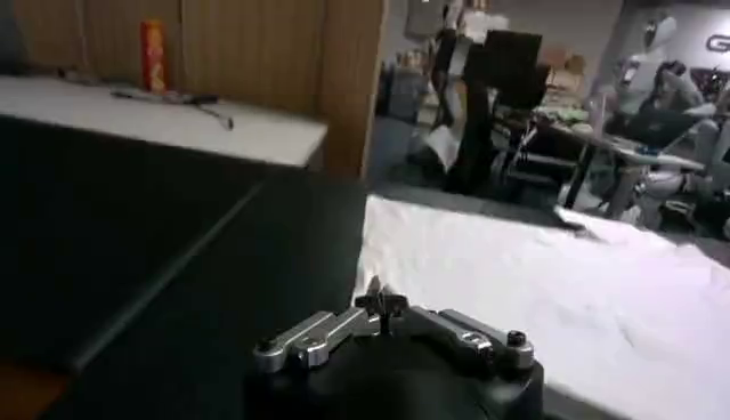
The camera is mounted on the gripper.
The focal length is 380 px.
How far away from the viewer does point (19, 380) sit? No need to be exact. Reply in plain English.
=> 25 centimeters, roughly.
From where this photo was taken, how far away is the T-shirt near (549, 285)? No need to be exact. Reply in plain English.
=> 46 centimeters.
70 centimeters: is point (167, 21) farther than that from the camera? (Y/N)
=> Y.
which one closer to camera, point (424, 272) or point (95, 378)? Reply in plain English.
=> Point (95, 378).
how far apart point (363, 69) and the T-shirt near (549, 285)
No need to be exact. Reply in plain English.
=> roughly 85 centimeters
Which one's further back, point (37, 42) or point (363, 69)? Reply in plain English.
=> It's point (37, 42).
